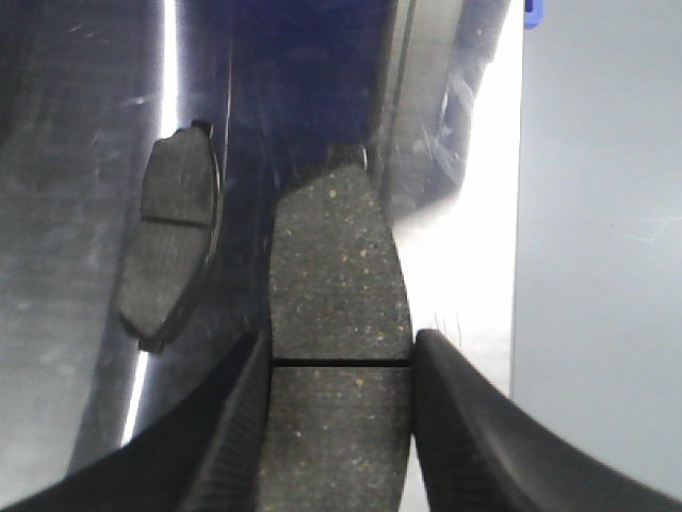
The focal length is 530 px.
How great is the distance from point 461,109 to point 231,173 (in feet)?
0.410

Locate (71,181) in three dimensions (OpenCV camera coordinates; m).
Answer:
(-0.133, -0.029, 0.259)

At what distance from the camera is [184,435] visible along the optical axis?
76 millimetres

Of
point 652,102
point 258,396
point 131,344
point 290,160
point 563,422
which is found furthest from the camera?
point 652,102

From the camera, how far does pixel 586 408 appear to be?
99.5cm

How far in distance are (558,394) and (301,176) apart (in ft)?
3.280

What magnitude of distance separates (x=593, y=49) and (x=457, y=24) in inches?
45.30

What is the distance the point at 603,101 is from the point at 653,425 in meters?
0.707

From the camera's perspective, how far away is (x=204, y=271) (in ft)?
0.820

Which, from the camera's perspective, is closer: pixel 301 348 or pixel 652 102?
pixel 301 348

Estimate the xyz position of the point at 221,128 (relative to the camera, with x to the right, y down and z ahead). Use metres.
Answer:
(-0.062, -0.057, 0.269)

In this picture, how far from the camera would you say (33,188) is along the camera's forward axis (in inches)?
10.13

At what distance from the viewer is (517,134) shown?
28.8cm

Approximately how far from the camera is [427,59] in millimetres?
286

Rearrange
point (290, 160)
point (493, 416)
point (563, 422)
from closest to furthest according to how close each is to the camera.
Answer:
point (493, 416)
point (290, 160)
point (563, 422)

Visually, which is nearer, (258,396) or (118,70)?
(258,396)

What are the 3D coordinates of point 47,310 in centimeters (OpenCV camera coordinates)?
(-13.7, 3.3, 24.5)

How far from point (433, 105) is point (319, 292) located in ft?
0.599

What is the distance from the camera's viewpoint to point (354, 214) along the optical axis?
0.435ft

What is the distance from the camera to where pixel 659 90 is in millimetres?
1243

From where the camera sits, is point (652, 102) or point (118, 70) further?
point (652, 102)

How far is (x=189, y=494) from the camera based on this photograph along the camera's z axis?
2.45 inches

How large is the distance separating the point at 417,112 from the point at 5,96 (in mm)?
209
